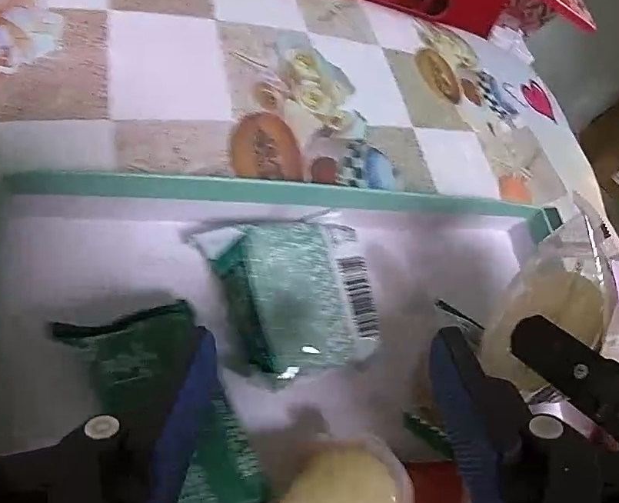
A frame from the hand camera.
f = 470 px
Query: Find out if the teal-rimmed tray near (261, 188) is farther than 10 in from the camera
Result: no
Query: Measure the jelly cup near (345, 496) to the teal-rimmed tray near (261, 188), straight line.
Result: 12.0 cm
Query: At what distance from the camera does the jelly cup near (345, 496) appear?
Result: 12.2 cm
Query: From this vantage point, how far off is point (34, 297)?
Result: 15.2 cm
